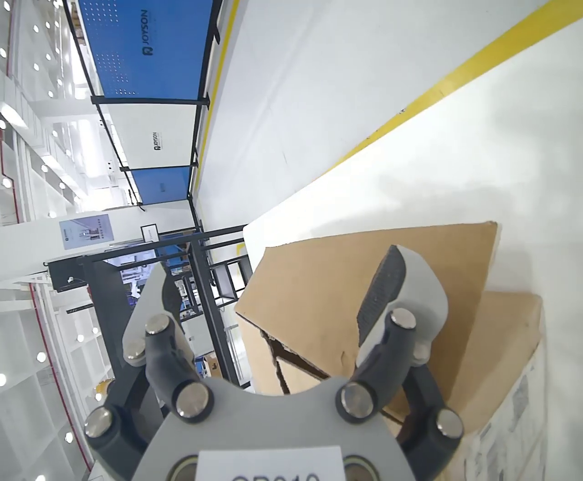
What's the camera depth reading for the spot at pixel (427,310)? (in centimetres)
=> That's 7.7 centimeters.
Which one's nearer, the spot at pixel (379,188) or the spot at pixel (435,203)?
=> The spot at pixel (435,203) is nearer the lens.
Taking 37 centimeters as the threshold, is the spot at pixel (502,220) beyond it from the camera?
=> no
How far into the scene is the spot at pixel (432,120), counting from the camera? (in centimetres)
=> 18.8 centimeters from the camera.
